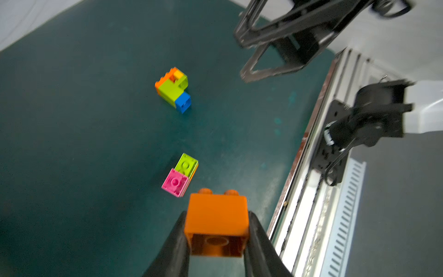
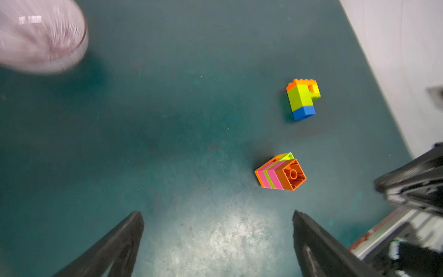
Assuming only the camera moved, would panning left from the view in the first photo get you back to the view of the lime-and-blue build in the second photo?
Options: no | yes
yes
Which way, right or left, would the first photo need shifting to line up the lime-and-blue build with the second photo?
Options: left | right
right
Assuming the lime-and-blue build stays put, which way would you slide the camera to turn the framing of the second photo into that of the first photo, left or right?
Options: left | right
right
